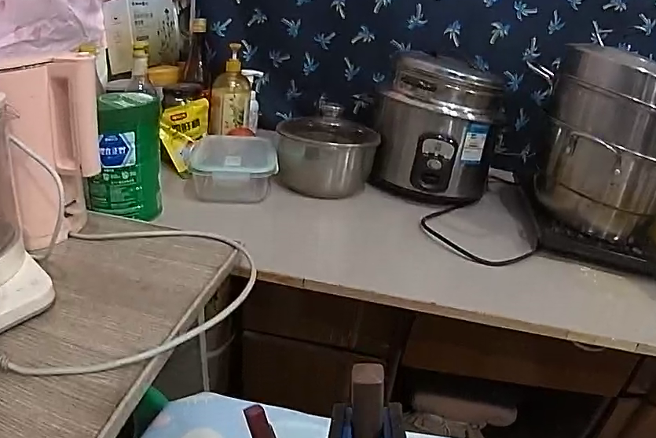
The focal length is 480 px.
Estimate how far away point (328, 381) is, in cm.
85.3
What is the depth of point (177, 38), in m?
0.970
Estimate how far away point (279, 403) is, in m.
0.893
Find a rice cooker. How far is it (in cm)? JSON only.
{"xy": [437, 119], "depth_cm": 79.1}
